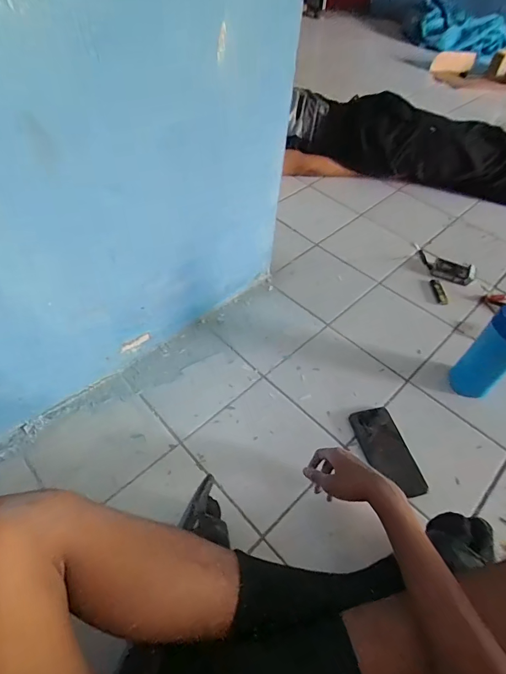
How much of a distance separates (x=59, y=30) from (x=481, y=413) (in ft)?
2.828

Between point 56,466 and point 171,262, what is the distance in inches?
15.74

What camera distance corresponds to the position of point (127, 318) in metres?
0.682

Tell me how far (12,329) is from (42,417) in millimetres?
194

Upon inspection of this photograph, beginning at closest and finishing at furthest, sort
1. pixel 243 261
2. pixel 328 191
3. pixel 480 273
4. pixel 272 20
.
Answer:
pixel 272 20
pixel 243 261
pixel 480 273
pixel 328 191

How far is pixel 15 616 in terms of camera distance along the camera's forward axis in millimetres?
313

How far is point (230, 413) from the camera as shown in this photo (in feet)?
2.223

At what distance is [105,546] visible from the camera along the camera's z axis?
362 millimetres

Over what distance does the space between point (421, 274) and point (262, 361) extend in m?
0.507

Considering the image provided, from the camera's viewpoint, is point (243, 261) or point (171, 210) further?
point (243, 261)

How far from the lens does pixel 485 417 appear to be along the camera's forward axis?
2.320ft

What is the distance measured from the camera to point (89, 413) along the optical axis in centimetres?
67.6

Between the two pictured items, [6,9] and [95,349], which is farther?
[95,349]

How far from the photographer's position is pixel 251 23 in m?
0.523

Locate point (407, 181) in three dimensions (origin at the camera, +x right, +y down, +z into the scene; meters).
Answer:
(0.472, -0.475, 1.136)

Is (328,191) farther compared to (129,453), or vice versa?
(328,191)

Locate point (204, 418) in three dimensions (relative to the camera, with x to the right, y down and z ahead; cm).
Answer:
(-8.8, 14.7, 67.0)

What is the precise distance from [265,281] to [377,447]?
465 mm

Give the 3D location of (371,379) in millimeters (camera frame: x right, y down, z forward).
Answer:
(229, 81, 715)

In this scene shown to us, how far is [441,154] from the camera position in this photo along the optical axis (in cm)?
103.9

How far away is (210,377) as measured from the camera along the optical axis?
2.393ft

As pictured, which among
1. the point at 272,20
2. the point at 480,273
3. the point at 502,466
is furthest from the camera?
the point at 480,273

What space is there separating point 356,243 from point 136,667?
108.7 cm
